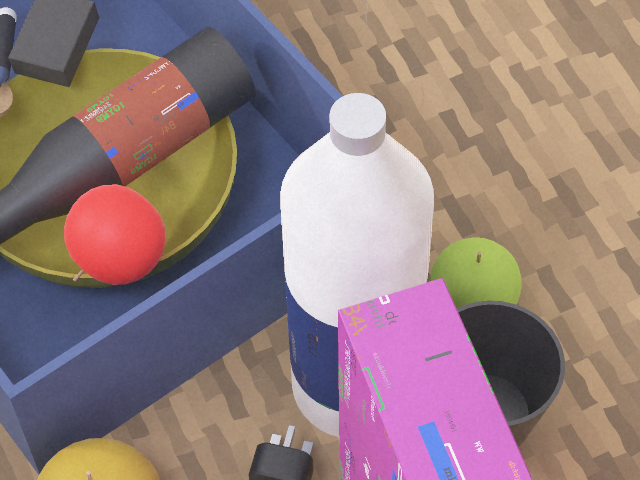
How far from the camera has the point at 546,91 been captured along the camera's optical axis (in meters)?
1.268

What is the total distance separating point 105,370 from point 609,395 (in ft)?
1.132

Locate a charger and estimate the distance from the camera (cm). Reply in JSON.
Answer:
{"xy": [282, 460], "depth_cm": 106.9}

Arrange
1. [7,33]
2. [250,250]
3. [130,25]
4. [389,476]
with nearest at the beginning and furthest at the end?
[389,476]
[250,250]
[7,33]
[130,25]

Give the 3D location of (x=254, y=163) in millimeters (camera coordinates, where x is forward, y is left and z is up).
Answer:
(1233, 49, 57)

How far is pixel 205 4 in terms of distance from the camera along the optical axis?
48.25 inches

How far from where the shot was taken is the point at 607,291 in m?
1.175

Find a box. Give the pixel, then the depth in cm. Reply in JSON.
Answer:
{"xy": [54, 40], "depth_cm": 118.6}

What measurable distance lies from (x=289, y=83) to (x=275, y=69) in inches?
0.66

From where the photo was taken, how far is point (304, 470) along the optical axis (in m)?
1.069

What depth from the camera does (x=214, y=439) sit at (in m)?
1.118

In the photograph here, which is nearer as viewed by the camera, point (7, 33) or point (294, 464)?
point (294, 464)

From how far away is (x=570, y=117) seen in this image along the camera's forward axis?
4.118 feet

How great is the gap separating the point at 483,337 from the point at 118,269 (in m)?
0.248

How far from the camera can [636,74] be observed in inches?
50.22

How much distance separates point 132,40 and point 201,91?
18.8 cm

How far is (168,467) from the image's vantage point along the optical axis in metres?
1.108

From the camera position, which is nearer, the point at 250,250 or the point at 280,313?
the point at 250,250

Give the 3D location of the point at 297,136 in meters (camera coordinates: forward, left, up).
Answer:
(1.217, 0.017, 0.076)
